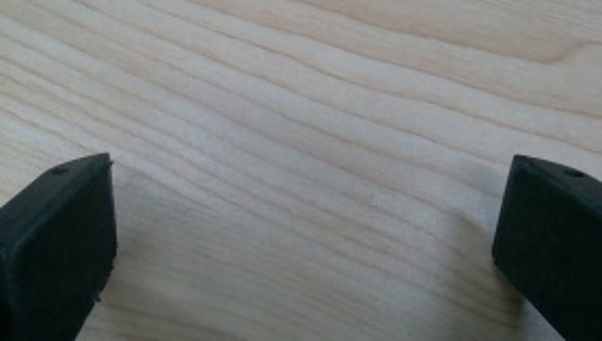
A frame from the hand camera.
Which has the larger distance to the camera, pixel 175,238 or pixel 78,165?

pixel 175,238

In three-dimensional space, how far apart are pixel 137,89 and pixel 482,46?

94 mm

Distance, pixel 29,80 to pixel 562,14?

149 mm

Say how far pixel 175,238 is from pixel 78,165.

30 mm

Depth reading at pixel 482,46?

131 mm

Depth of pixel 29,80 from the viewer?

119 mm

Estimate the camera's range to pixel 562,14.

138 mm

